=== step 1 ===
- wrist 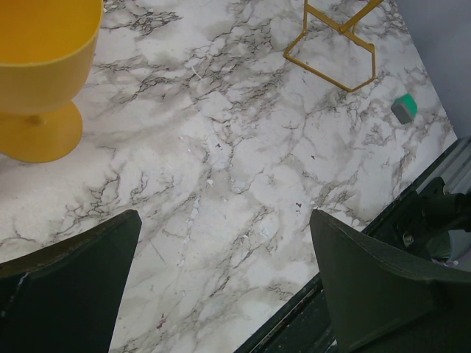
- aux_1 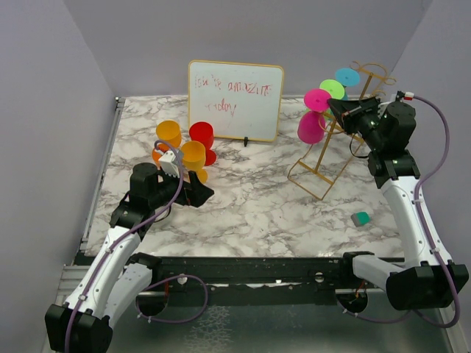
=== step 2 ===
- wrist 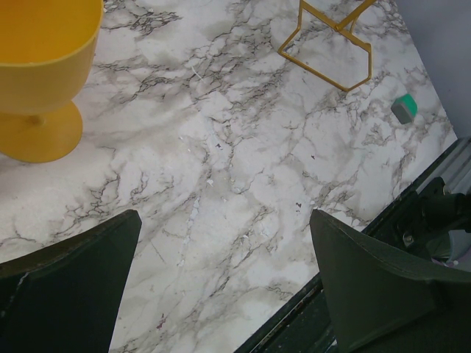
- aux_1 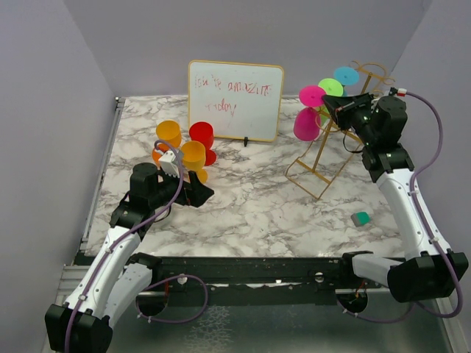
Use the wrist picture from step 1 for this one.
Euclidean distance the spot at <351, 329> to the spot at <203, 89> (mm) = 315
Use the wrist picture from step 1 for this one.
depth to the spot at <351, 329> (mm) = 97
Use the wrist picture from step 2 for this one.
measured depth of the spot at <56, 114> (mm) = 268
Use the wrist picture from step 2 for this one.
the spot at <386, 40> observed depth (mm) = 597
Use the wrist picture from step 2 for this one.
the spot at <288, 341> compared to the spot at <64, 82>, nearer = spot at <64, 82>
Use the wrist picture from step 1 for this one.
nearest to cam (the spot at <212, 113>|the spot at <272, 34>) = spot at <212, 113>
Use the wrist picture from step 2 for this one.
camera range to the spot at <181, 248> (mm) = 305
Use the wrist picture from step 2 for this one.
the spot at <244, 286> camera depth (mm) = 332
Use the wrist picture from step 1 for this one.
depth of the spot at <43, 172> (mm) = 257
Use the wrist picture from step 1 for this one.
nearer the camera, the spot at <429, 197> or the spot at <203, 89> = spot at <203, 89>
